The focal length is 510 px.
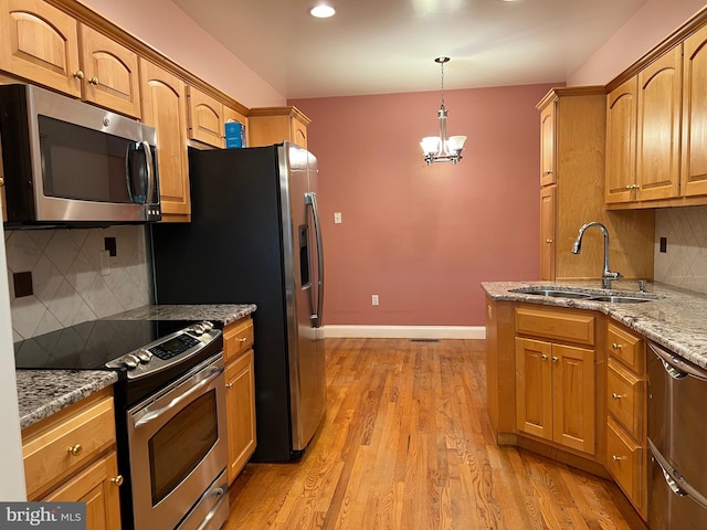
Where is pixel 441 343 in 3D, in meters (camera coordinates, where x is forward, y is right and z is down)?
(5.34, 0.92, 0.82)

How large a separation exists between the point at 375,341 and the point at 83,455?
4.25 metres

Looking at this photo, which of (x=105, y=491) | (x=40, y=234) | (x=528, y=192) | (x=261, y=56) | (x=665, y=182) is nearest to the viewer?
(x=105, y=491)

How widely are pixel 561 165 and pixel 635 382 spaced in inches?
68.0

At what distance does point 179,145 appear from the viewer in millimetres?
2590

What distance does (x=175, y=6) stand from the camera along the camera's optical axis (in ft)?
10.3

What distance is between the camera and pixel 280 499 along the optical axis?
2.44 meters

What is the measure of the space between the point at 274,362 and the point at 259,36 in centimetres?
238

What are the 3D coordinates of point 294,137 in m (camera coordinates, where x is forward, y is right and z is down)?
(4.14, -0.48, -1.03)

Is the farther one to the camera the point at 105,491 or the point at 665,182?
the point at 665,182

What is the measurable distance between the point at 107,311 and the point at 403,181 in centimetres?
364

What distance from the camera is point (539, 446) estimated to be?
2.83 metres

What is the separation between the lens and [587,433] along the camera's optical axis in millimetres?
2518

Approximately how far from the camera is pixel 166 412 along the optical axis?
1.75m

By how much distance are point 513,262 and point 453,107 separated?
173cm

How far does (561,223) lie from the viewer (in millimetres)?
3387

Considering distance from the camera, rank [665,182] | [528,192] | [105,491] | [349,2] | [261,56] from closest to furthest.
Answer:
[105,491] → [665,182] → [349,2] → [261,56] → [528,192]

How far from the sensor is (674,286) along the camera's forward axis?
9.89ft

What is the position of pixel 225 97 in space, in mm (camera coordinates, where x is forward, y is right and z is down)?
(3285, -818, -1073)

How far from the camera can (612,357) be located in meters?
2.34

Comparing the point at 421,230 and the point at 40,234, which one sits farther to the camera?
the point at 421,230

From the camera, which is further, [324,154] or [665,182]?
[324,154]

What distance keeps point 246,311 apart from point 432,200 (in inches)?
130
